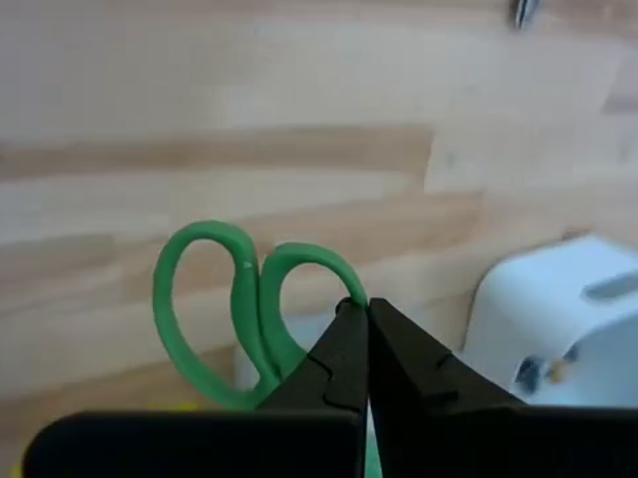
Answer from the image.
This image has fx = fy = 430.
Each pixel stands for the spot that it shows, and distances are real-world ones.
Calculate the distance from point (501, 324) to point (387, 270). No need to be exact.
95mm
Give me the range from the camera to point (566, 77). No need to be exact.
245mm
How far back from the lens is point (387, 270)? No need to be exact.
268mm
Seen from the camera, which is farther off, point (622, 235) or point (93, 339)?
Point (622, 235)
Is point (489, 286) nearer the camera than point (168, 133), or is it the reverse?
Point (168, 133)
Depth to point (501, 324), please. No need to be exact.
293mm
